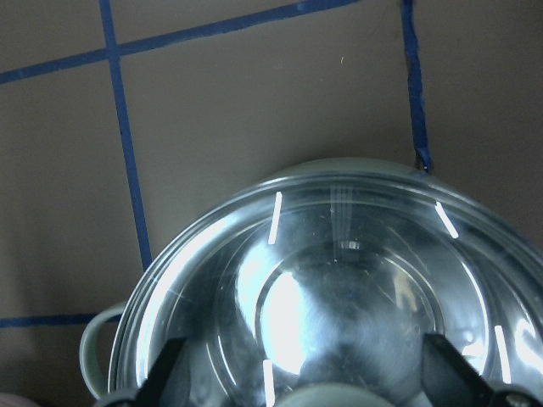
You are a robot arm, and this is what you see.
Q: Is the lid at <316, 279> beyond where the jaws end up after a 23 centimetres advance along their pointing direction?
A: No
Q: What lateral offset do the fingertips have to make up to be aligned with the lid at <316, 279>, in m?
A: Right: 0.019 metres
